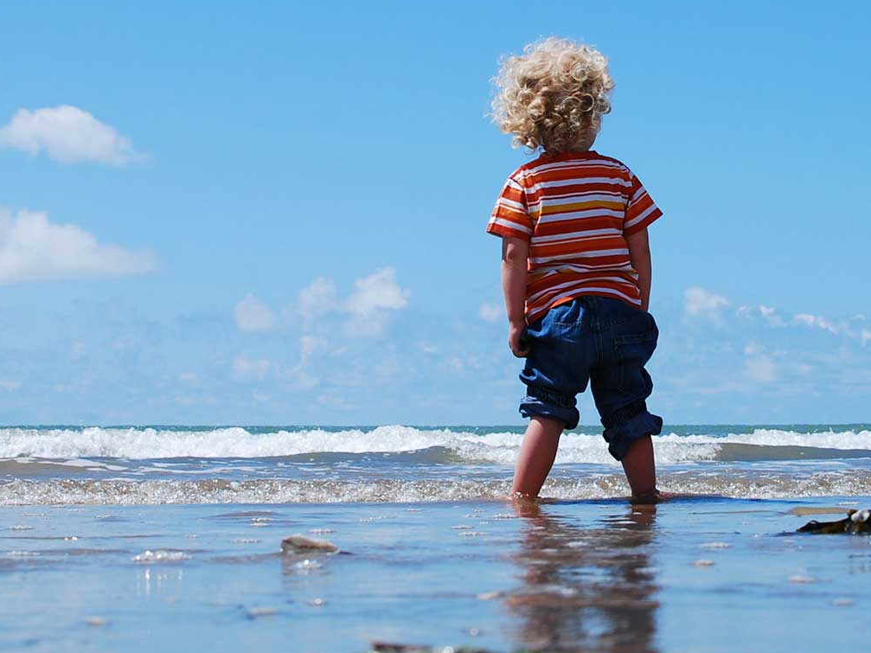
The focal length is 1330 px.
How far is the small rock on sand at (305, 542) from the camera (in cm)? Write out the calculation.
Endpoints: (280, 545), (336, 545)
True span ≈ 14.3 cm
Apparent span = 336 - 280 = 56 px
Distance from the camera = focal length · true span / apparent span = 1330 · 14.3 / 56 = 339.6 cm
